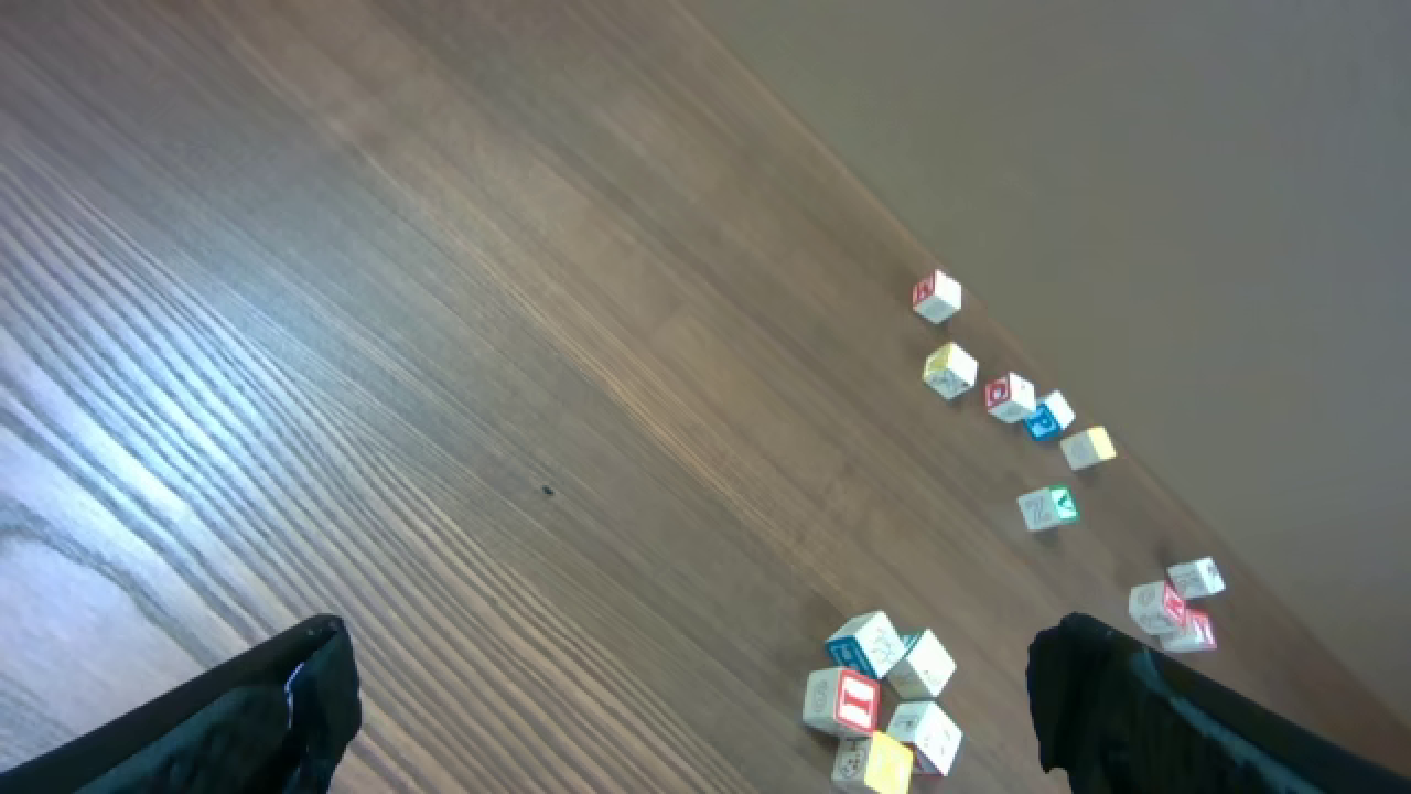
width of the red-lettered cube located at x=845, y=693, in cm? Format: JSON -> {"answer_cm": 4.2}
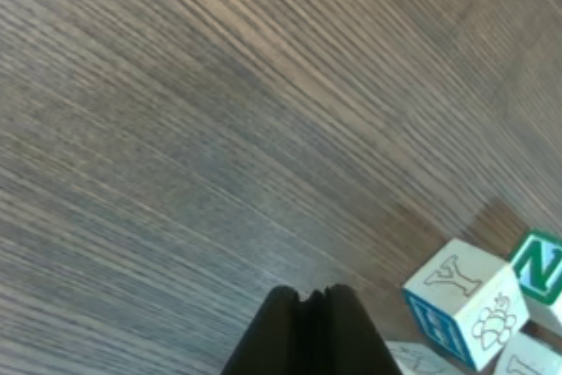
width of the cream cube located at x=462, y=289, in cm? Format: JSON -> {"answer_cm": 3.9}
